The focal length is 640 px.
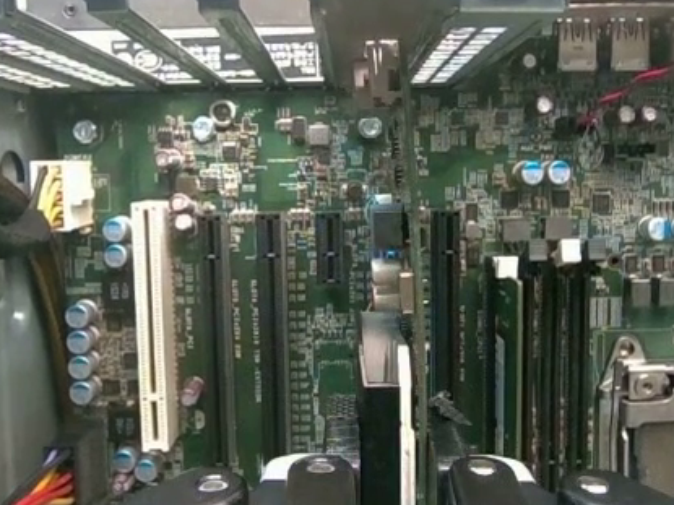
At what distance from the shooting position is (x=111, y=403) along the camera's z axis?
0.770ft

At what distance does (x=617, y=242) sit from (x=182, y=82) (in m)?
0.163

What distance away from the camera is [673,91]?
0.218 meters

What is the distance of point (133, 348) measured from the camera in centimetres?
23.4

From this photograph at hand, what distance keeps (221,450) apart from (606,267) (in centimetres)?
15.5

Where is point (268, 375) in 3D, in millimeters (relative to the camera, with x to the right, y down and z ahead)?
(-24, 44, 234)

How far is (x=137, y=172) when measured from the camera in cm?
22.7

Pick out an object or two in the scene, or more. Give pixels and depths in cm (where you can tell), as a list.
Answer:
- gpu (385, 473)
- green motherboard (296, 310): 23.2 cm

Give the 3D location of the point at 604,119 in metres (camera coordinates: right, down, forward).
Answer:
(0.094, -0.047, 0.219)

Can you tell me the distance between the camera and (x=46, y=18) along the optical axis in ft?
0.415

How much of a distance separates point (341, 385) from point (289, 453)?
1.23 inches

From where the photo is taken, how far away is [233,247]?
22.9 centimetres

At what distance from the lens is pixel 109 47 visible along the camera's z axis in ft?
0.519

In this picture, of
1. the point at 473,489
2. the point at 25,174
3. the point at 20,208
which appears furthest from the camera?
the point at 25,174

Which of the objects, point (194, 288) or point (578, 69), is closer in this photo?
point (578, 69)

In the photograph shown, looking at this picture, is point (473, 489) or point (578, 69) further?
point (578, 69)

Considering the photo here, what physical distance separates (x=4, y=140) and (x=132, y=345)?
81 millimetres

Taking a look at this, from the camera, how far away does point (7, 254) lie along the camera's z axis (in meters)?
0.176
